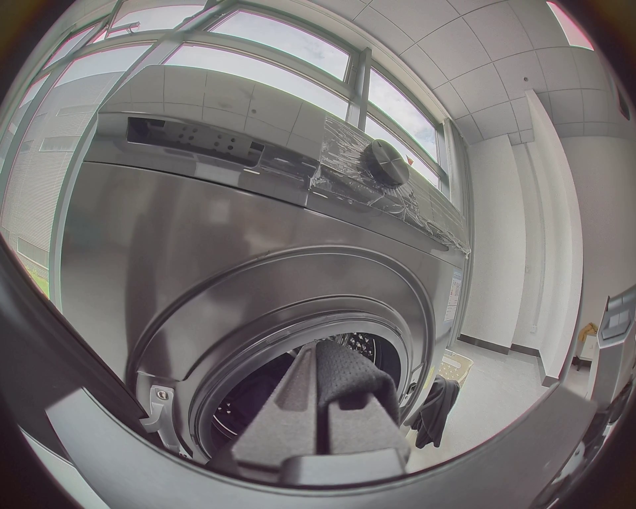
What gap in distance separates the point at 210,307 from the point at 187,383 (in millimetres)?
81

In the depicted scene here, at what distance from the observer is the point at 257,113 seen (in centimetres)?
11.3

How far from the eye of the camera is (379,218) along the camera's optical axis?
6.89 inches

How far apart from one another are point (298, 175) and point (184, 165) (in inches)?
3.47

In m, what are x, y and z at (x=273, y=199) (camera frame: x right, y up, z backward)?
(-0.034, 0.042, -0.128)

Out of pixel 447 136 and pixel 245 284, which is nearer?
pixel 245 284

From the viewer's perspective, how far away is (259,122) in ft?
0.368

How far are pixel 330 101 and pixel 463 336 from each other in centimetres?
288.8

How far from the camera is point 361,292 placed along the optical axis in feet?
0.610

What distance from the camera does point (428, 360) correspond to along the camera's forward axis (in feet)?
0.861

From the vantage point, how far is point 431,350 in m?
0.261

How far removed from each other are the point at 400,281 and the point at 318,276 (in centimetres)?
11.8

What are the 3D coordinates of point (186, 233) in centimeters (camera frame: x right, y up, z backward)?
(-9.2, 1.5, -10.3)

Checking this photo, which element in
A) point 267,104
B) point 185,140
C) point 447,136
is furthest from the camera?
point 447,136

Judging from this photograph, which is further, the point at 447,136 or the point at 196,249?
the point at 447,136

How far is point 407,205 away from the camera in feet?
0.616

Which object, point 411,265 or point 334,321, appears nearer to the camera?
point 334,321

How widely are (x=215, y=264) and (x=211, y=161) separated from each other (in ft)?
0.251

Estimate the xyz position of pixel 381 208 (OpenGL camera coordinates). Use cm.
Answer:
(6.7, 4.9, -17.3)

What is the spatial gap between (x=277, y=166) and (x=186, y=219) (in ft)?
0.257

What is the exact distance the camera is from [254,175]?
0.391 feet

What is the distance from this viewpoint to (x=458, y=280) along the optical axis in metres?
0.297

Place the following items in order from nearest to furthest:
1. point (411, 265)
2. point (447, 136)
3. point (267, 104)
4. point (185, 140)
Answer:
point (185, 140), point (267, 104), point (411, 265), point (447, 136)
